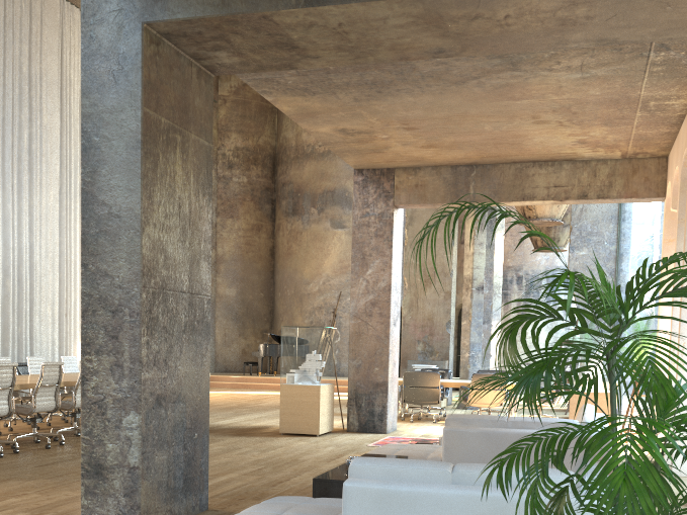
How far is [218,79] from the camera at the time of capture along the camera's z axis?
2915 cm

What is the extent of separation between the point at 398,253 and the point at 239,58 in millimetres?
7352

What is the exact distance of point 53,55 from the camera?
19.9m

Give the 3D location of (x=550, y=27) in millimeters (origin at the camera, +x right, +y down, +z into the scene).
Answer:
(1267, -1378, 5894)

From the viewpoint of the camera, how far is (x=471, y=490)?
4.12 meters

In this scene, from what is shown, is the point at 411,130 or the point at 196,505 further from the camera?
the point at 411,130

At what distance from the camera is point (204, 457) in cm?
657

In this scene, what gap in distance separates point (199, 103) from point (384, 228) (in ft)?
22.4

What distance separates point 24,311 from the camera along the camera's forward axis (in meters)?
18.2

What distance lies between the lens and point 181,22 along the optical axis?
584 centimetres

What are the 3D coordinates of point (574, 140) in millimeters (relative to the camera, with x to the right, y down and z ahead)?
(2809, -1388, 11478)

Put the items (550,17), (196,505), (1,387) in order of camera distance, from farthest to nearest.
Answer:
(1,387)
(196,505)
(550,17)

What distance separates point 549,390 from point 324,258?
80.2ft

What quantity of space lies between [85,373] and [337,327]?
21525 mm

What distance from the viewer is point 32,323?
1852cm

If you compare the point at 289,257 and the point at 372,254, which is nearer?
the point at 372,254

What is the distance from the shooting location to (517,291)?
2590 centimetres

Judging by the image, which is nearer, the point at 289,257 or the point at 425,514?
the point at 425,514

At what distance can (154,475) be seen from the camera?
5.76 metres

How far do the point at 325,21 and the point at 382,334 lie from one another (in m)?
7.75

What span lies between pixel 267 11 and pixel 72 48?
1628 centimetres

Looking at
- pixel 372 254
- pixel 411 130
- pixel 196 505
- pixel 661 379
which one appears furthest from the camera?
pixel 372 254

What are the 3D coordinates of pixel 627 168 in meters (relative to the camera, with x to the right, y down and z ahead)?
(3.78, -1.14, 12.48)
